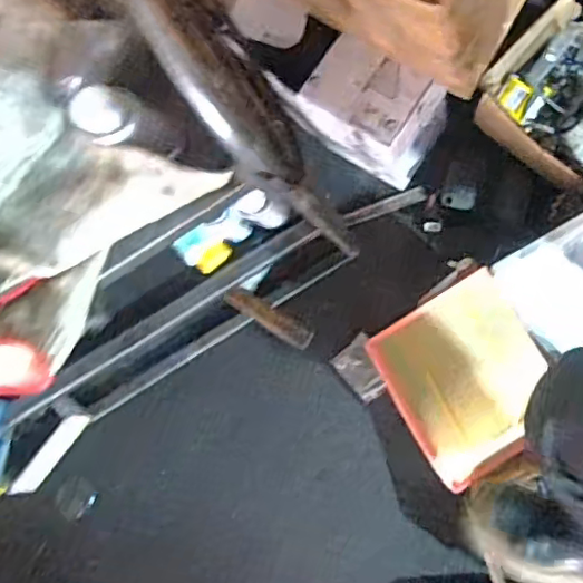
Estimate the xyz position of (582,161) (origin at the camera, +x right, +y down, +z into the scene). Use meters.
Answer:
(0.584, -0.255, 1.201)

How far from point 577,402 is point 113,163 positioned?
1.478 ft

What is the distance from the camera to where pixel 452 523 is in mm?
1339

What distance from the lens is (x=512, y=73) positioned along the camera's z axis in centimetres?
126.0

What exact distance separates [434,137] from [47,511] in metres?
1.02

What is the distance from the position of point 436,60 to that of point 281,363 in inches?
29.30

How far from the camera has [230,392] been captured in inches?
56.28

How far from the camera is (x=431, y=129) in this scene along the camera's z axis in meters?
1.25

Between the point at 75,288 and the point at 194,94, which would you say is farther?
the point at 75,288

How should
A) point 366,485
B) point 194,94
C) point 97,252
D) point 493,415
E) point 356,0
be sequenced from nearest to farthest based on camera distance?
point 194,94 < point 97,252 < point 356,0 < point 493,415 < point 366,485

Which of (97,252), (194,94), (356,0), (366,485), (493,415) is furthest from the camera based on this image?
(366,485)

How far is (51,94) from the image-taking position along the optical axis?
608mm

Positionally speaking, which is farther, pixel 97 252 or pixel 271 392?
pixel 271 392

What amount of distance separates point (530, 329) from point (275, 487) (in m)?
0.59

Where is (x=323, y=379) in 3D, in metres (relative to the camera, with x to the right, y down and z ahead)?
(0.080, 0.163, 1.396)

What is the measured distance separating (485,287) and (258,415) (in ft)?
1.77

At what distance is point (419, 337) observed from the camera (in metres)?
1.11

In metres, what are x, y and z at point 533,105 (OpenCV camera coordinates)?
(0.503, -0.384, 1.249)

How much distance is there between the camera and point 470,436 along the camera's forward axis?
110.4 cm

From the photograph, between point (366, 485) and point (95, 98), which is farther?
point (366, 485)

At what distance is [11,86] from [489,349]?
0.83 meters

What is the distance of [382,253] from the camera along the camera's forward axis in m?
1.36

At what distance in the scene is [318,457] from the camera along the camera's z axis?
55.49 inches
